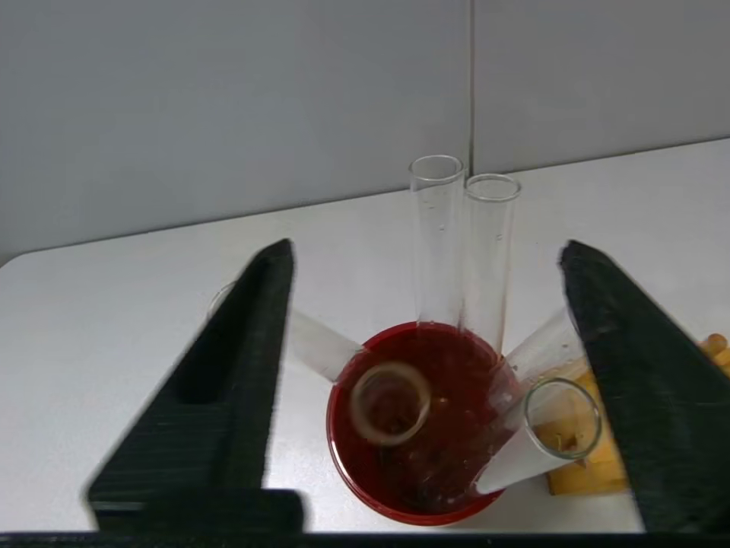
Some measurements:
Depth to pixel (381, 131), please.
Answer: Pixel (381, 131) appears at a camera distance of 33.0 cm.
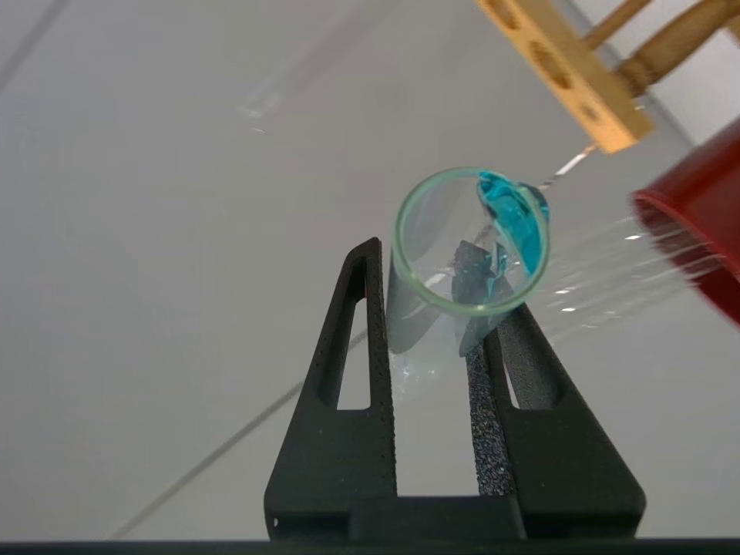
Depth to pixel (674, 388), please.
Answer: Pixel (674, 388) appears at a camera distance of 39.8 cm.
